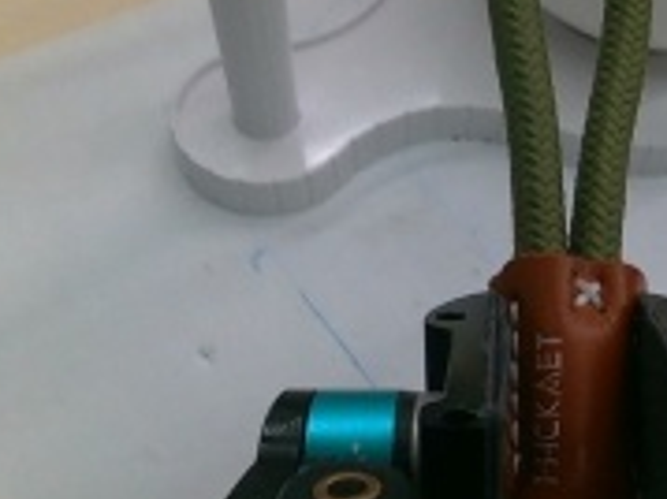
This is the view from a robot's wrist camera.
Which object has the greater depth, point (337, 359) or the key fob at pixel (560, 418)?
Point (337, 359)
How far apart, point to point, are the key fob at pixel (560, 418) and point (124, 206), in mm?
198 millimetres
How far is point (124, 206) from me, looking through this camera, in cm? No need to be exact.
27 centimetres
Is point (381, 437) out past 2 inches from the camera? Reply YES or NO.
YES
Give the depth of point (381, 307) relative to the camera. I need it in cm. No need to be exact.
25 centimetres
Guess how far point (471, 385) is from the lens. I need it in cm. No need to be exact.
8 centimetres
